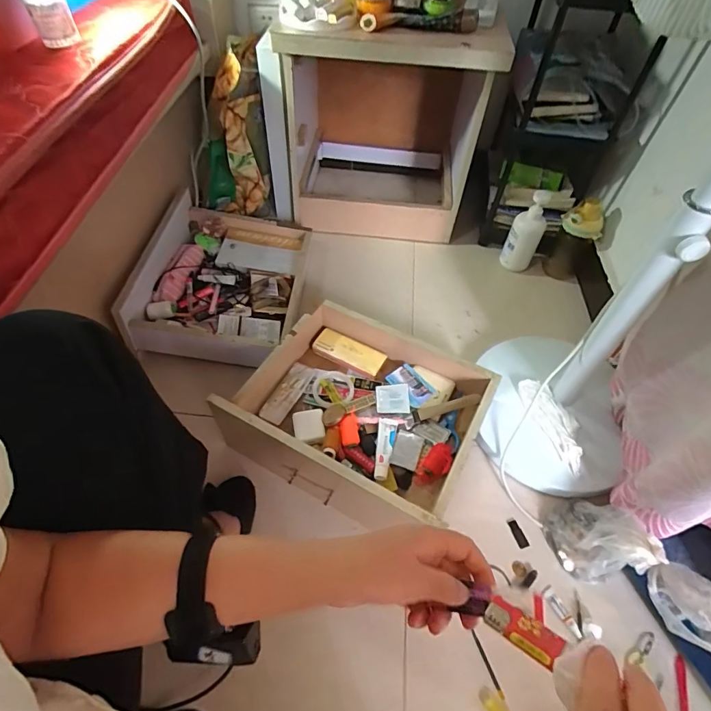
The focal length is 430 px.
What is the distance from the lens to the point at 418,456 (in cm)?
74.2

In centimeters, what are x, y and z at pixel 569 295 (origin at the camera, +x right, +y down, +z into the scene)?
(50.9, -14.2, 104.3)

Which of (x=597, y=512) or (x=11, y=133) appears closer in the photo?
(x=11, y=133)

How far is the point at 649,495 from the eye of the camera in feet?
1.99

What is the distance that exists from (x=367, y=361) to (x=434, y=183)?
762 mm

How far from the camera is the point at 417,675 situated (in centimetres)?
60.6

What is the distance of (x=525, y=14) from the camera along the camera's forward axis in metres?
1.00

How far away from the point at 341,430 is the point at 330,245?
611 mm

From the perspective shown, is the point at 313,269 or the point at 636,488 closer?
the point at 636,488

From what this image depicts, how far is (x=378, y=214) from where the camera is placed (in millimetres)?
1118

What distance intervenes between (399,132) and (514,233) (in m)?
0.48

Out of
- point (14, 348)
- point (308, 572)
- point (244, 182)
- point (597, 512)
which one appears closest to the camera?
point (308, 572)

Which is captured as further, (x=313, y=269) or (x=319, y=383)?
(x=313, y=269)

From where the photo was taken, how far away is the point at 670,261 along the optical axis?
530 millimetres

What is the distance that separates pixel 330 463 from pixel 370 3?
0.87 m

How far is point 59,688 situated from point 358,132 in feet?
4.30

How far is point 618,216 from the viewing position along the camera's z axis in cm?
100.7

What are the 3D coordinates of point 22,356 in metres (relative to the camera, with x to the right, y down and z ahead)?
(-0.300, 0.001, 0.387)

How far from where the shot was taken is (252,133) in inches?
40.18

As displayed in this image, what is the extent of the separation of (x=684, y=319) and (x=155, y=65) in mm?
972

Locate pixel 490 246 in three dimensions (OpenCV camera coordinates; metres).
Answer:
(0.357, -0.290, 1.151)

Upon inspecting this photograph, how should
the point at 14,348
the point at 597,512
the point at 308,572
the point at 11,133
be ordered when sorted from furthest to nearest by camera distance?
the point at 597,512 > the point at 11,133 > the point at 14,348 > the point at 308,572

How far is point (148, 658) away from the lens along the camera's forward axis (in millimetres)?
563
